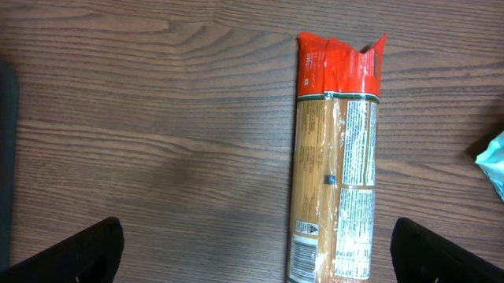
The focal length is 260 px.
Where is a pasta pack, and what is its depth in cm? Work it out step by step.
Pixel: (340, 71)
Edge pixels: (294, 156), (374, 160)
Apparent span = sqrt((374 - 294)^2 + (160 - 156)^2) = 80 px
True span ≈ 7.2 cm
Depth = focal length * true span / apparent span = 260 * 7.2 / 80 = 23.4 cm
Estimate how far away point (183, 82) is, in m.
0.273
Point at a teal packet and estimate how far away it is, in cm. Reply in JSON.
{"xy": [491, 158], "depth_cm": 25.7}
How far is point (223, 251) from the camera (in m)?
0.271
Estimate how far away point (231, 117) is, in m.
0.272
